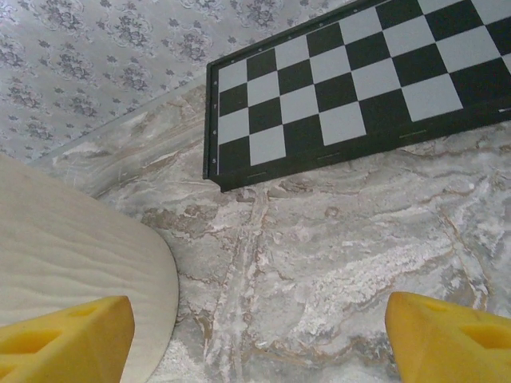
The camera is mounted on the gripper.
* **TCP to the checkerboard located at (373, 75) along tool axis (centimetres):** 26
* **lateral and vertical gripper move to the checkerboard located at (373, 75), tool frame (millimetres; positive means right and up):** 116, 45
